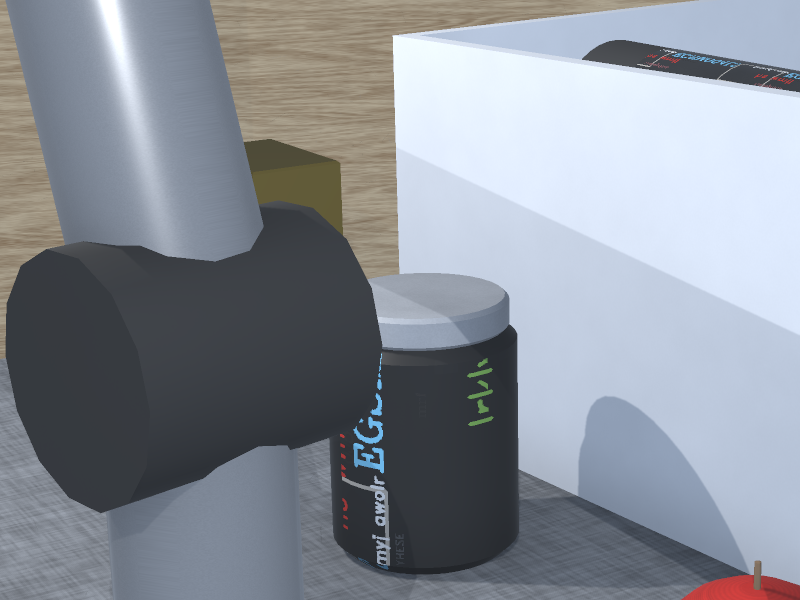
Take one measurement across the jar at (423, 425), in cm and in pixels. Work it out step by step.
Real size ≈ 14.3 cm
Edges: (422, 273), (425, 574)
Size in the image = √((425 - 422)² + (574 - 273)²) = 301 px
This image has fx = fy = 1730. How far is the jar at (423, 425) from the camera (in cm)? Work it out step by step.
Depth = focal length × real size / size in the image = 1730 × 14.3 / 301 = 82.2 cm
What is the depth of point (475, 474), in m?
0.780
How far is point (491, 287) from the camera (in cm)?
80.5
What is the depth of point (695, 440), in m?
0.798
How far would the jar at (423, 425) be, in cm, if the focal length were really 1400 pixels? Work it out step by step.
Depth = focal length × real size / size in the image = 1400 × 14.3 / 301 = 66.5 cm
